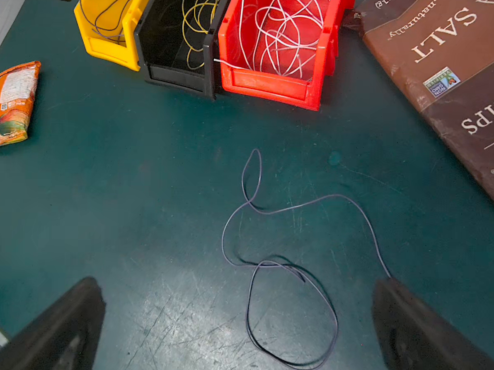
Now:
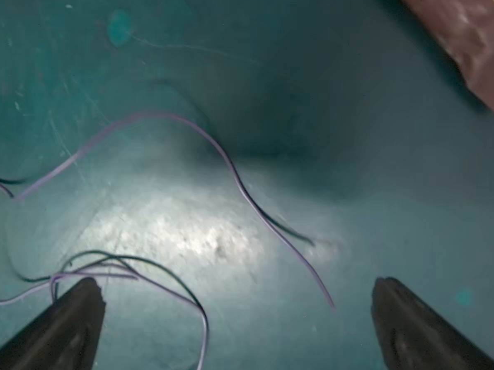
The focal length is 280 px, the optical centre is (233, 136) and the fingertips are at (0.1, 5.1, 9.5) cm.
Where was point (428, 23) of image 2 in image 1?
out of view
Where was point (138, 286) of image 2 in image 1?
[301, 285]
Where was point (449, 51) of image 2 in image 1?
out of view
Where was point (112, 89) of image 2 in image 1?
[322, 182]
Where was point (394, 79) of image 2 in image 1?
[477, 223]
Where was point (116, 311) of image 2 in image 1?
[284, 298]
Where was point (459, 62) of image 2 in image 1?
out of view
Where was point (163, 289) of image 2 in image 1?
[315, 294]
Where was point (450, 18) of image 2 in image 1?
out of view
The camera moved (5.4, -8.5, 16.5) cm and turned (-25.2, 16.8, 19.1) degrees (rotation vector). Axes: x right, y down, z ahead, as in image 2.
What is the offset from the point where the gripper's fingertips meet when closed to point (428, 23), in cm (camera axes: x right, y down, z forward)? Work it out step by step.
Match in image 1: out of view, so can't triangulate
Estimated depth ≈ 11.6 cm
Right of the camera ≈ 8.1 cm
Down from the camera ≈ -4.4 cm
From the fingertips = (right, down, depth) - fingertips = (8.1, -4.4, 11.6) - (0.1, 5.1, 9.5) = (8.0, -9.5, 2.1) cm
Between the fingers? no
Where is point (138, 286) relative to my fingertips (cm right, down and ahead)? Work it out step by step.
Match in image 1: (301, 285)
Lens distortion: small
Corrected for the turn = (301, 285) rotated by (25.2, -16.8, -19.1) degrees = (235, 136)
Disparity in y = 136 - 286 = -150 px
Pixels from centre = 136 - 136 = 0 px
Depth = (focal length * move down - pixels from centre * move ahead) / disparity = (280 * (-8.5) - 0 * 16.5) / (-150) = (-2380 - 0) / (-150) = -2380 / (-150) = 15.9 cm
Right of the camera ≈ -5.4 cm
Down from the camera ≈ 8.0 cm
From the fingertips = (right, down, depth) - fingertips = (-5.4, 8.0, 15.9) - (0.1, 5.1, 9.5) = (-5.5, 2.9, 6.4) cm
Between the fingers? no
